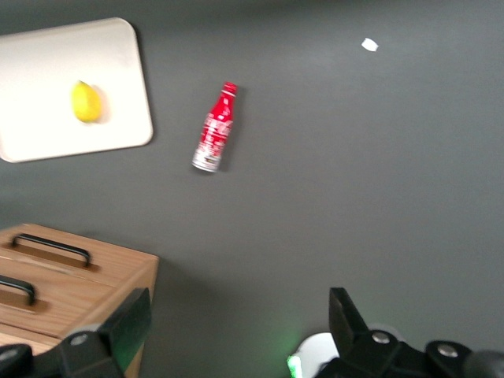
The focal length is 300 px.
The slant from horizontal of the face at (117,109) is 1°.
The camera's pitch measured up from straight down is 10°.
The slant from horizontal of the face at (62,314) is 87°.
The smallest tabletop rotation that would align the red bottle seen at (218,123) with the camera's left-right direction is 70°.
